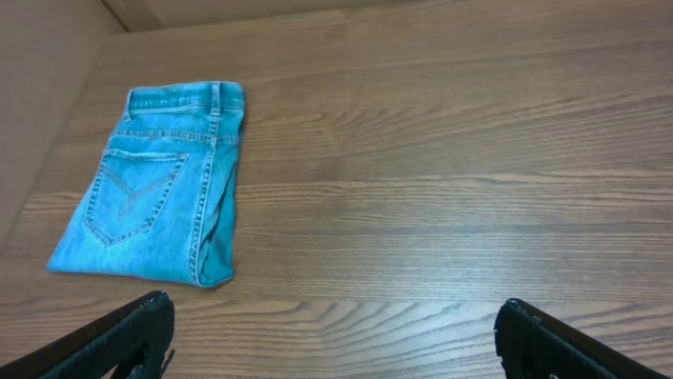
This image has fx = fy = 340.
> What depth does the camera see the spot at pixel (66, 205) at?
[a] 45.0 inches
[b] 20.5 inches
b
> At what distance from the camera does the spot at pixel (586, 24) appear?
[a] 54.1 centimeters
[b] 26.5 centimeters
a
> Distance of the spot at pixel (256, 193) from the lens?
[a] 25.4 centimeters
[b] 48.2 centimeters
b
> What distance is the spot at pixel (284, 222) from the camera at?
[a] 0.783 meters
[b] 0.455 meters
b
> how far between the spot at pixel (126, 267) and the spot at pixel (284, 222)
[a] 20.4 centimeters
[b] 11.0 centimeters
a
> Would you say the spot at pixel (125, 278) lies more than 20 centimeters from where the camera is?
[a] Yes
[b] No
a
